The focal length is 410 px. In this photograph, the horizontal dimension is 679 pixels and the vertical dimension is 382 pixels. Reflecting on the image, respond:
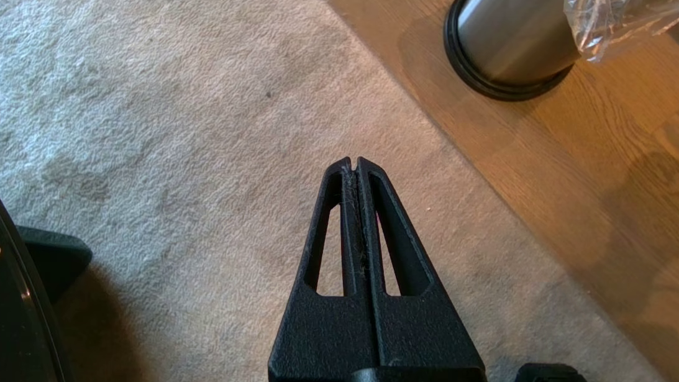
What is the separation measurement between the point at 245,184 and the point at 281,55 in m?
0.235

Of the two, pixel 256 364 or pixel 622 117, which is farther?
pixel 622 117

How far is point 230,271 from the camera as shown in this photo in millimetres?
659

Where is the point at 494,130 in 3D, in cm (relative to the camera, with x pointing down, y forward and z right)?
(-10.5, 71.6, 26.5)

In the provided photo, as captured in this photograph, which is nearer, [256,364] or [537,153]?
[256,364]

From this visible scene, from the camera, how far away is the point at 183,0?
0.709m

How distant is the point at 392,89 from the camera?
710 mm

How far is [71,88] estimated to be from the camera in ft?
2.233

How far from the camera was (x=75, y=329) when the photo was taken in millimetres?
639

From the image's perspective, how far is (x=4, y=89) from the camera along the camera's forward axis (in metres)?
0.677

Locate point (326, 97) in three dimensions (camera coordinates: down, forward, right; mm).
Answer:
(-161, 702, -24)

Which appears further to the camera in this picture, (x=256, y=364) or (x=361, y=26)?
(x=361, y=26)

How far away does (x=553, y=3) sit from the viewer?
512mm

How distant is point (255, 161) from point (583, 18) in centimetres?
48.3

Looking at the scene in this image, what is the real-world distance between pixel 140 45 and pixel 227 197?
0.311 metres

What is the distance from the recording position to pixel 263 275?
2.170 ft

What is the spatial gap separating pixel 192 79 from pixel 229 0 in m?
0.158
